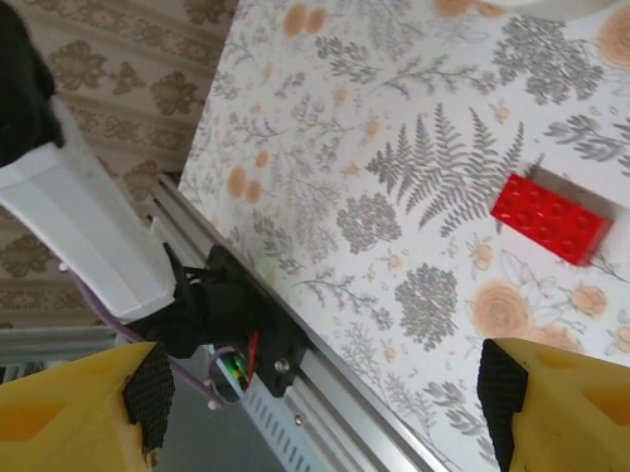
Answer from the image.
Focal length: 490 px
Prompt: Is the robot's gripper left of the red lego at (558,224) in this frame? True or false?
Response: true

Prompt: Picture the gripper moving 9 centimeters forward the way it points: would its fingertips end up short of the red lego at (558,224)? True or false?
Response: true

